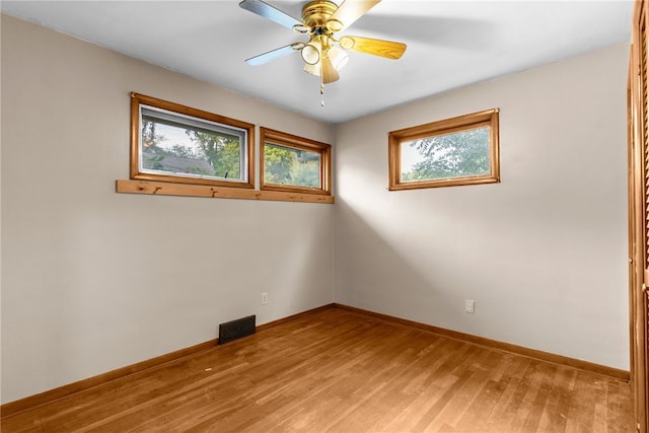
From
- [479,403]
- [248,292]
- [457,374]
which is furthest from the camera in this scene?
[248,292]

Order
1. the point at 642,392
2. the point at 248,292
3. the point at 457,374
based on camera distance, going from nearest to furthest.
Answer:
the point at 642,392 < the point at 457,374 < the point at 248,292

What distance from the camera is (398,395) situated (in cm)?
213

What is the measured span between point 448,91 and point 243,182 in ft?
7.56

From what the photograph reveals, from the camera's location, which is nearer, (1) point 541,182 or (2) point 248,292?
(1) point 541,182

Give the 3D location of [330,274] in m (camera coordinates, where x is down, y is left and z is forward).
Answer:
(0.78, -0.08, 4.21)

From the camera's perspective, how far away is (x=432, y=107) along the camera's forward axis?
131 inches

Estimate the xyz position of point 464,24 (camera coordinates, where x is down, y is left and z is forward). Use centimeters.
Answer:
(-128, -94, 209)

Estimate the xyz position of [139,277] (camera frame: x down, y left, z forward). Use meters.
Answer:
(0.49, 1.48, 2.49)

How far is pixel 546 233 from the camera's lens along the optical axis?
263cm

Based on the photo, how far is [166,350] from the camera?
2.63 meters

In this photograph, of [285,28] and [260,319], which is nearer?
[285,28]

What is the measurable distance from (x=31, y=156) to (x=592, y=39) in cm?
394

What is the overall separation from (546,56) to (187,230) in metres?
3.32

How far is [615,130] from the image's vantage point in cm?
233

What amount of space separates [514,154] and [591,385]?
186 centimetres

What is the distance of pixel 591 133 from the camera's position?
2.42 metres

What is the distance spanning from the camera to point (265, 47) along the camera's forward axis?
2.37 metres

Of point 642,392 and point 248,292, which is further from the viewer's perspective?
point 248,292

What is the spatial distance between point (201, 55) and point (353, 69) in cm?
125

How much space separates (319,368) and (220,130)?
7.87 ft

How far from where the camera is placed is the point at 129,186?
243cm

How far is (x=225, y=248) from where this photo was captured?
3.05 meters
